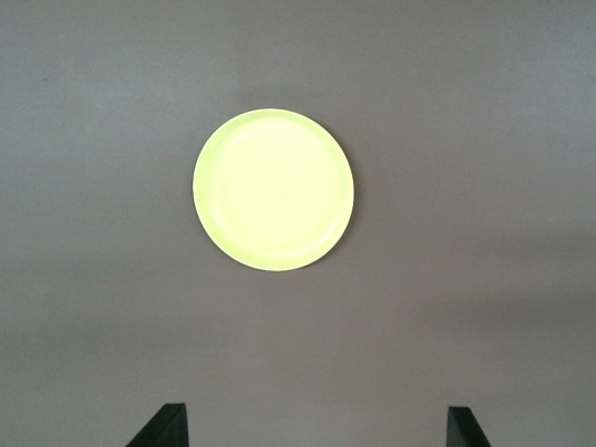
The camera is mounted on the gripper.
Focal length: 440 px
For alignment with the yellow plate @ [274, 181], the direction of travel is left.
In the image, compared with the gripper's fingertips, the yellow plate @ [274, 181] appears higher.
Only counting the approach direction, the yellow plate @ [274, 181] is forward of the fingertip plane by 0.36 m.
